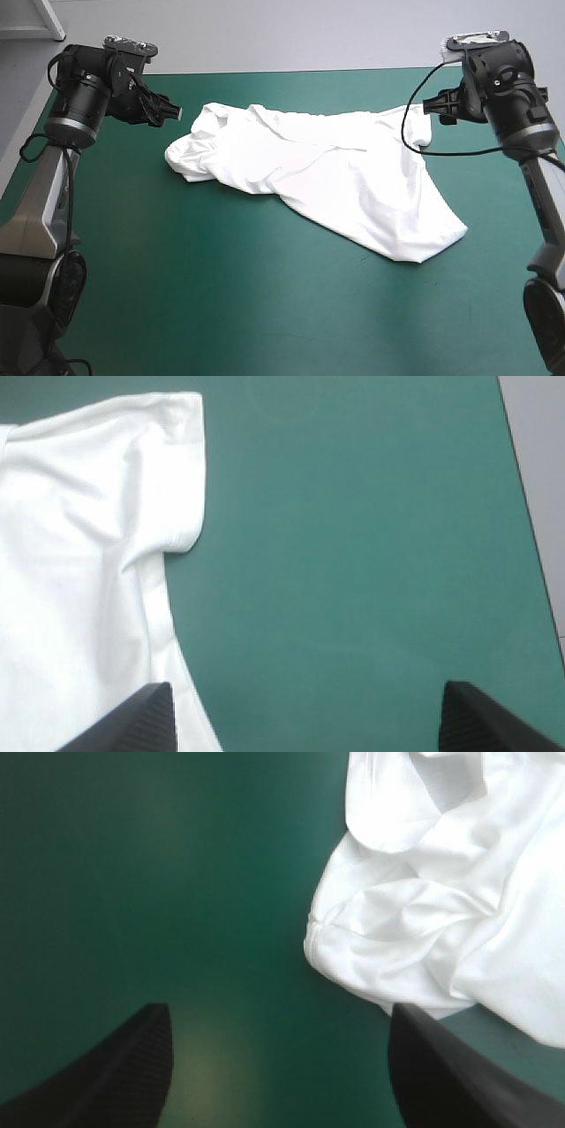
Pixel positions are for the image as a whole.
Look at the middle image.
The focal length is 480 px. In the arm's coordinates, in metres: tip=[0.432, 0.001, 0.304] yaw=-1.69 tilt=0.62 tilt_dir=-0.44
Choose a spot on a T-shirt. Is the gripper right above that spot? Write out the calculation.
T-shirt: at (86, 543)
Going straight down, the gripper lands at: (226, 702)
Error right in the picture ≈ -0.102 m
Error up in the picture ≈ 0.106 m
Picture right, in the arm's axes = (cos(yaw), sin(yaw)) = (cos(-1.69), sin(-1.69)) = (-0.119, -0.993)
Picture up, in the arm's axes = (-sin(yaw), cos(yaw)) = (0.993, -0.119)
Move = error right × picture right + error up × picture up = -0.102 × (-0.119, -0.993) + 0.106 × (0.993, -0.119) = (0.117, 0.089) m
Goal = tip + move = (0.432, 0.001) + (0.117, 0.089) = (0.549, 0.090) m
Length of the move = √(0.117² + 0.089²) = 0.147 m
Lined up (within 0.02 m)? 0.147 ≥ 0.02, so no
